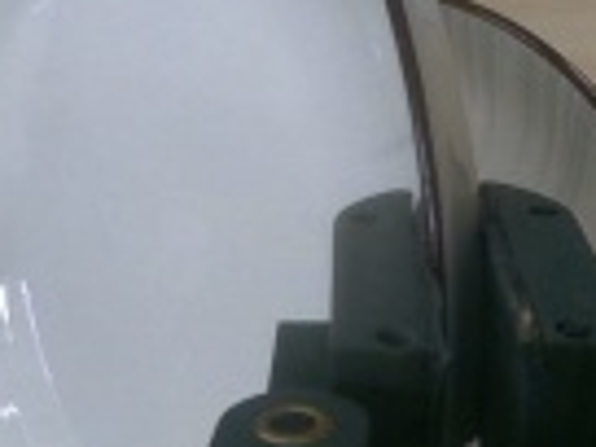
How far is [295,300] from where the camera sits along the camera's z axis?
159 mm

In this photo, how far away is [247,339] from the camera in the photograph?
6.60 inches

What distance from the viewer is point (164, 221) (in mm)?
182

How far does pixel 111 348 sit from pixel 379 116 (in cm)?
8.4

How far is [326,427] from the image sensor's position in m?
0.068

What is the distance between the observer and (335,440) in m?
0.066

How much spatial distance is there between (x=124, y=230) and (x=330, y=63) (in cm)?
6.4

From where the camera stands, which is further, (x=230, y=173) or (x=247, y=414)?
(x=230, y=173)

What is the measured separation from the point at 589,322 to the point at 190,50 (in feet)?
0.380

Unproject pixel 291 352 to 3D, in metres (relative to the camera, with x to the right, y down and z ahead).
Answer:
(0.000, 0.011, 0.083)

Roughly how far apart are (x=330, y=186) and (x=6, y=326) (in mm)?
94

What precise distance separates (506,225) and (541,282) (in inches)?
0.46

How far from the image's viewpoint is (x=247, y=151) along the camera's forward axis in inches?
6.59

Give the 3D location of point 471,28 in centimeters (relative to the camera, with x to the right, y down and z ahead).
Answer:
(3.0, -3.3, 16.1)

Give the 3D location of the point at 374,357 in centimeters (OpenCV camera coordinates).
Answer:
(0.6, 1.0, 7.3)

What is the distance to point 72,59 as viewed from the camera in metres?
0.194

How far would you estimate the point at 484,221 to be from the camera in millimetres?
94

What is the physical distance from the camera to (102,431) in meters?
0.192
